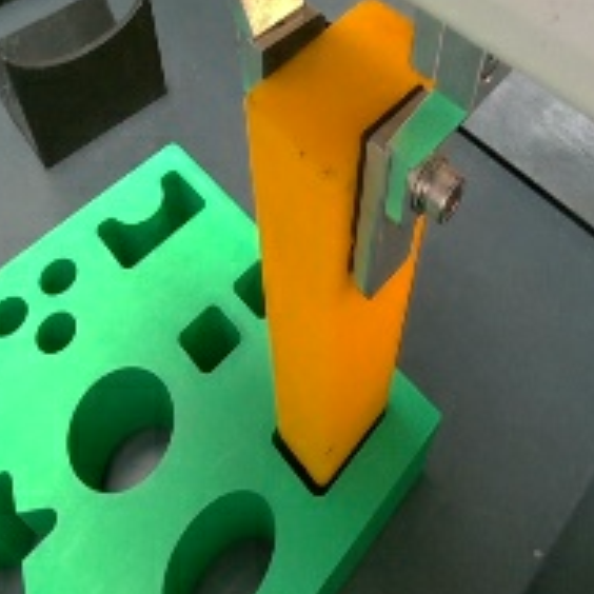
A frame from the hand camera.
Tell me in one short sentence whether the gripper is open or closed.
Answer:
The gripper is closed on an object.
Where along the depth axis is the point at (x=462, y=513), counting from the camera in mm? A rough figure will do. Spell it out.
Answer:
Two hundred seventy-three millimetres.
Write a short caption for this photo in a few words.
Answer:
Gripper fitting an orange block into a green board
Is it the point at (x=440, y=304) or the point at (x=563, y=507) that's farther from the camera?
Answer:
The point at (x=440, y=304).
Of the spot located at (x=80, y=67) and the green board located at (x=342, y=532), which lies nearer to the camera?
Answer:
The green board.
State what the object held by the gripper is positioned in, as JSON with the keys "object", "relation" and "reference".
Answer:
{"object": "orange block", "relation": "in", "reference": "rectangular hole in the green board"}
